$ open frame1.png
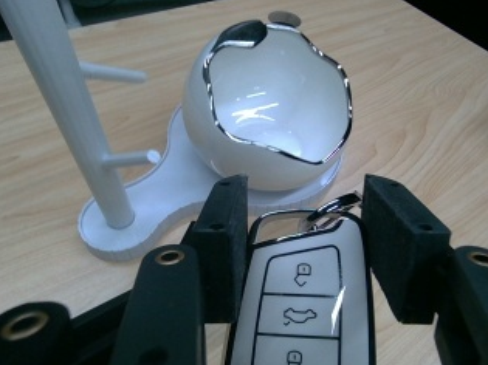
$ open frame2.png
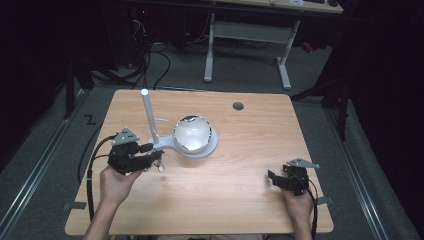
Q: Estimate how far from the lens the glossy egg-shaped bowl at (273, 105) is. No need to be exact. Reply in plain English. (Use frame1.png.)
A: About 30 cm from the camera.
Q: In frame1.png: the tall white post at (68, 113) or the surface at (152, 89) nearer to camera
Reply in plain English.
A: The tall white post at (68, 113) is closer.
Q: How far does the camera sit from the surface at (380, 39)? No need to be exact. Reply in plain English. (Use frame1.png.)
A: Maybe 48 cm.
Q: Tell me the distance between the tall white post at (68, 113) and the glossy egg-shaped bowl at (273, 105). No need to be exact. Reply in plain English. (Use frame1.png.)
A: 18 cm or so.
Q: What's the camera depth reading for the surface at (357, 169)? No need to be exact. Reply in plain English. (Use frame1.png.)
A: 33 cm, roughly.
